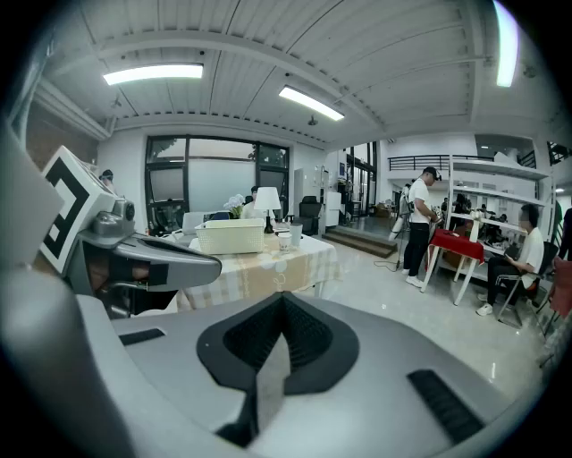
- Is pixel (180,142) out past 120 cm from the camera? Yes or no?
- yes
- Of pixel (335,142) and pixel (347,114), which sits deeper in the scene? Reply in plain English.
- In terms of distance to the camera, between pixel (335,142) and pixel (347,114) the larger belongs to pixel (335,142).
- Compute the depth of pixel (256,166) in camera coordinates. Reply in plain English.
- The z-distance from the camera to pixel (256,166) is 323 cm.
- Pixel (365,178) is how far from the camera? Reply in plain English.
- From the viewpoint of this photo, pixel (365,178) is 482 cm away.
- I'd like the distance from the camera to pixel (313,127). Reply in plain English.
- Pixel (313,127) appears at a camera distance of 291 cm.
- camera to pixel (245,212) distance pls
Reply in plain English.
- Looking through the camera, pixel (245,212) is about 210 cm away.
